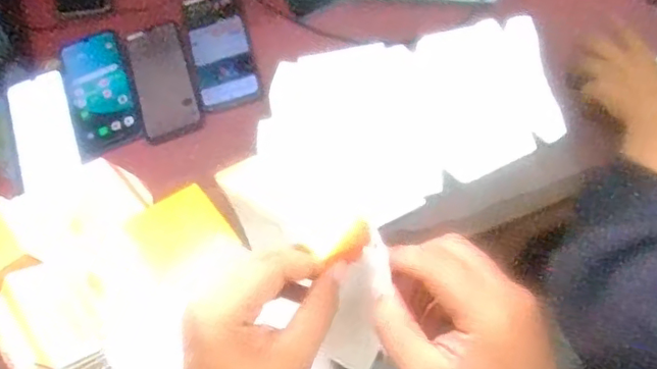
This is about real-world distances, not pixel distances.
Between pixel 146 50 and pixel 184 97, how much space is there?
9.3cm

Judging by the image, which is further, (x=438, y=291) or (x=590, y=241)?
(x=590, y=241)

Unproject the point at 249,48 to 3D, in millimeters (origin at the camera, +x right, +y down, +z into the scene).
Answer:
(-102, -176, 778)

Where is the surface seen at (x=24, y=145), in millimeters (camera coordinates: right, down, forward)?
(-383, -50, 772)

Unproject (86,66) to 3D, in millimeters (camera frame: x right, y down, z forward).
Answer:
(-318, -155, 799)

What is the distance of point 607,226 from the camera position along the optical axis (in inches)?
17.45

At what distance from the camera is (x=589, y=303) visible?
0.446 m

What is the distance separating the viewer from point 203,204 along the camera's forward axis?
0.656 m

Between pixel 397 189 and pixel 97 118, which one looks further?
pixel 97 118

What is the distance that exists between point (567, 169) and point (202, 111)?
0.441 meters

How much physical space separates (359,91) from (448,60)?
0.115 m

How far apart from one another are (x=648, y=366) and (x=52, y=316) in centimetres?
51.0

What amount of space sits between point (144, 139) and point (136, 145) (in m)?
0.012

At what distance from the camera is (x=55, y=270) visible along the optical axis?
615 millimetres

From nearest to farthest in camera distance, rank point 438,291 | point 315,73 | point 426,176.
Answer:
point 438,291
point 426,176
point 315,73

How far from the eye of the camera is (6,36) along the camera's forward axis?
793mm

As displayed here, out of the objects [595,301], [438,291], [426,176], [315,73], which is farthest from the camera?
[315,73]

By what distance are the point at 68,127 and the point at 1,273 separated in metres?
0.237

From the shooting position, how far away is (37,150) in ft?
2.504

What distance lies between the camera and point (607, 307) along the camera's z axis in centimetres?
43.7

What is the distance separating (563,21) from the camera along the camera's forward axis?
83.8cm

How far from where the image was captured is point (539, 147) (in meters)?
0.659
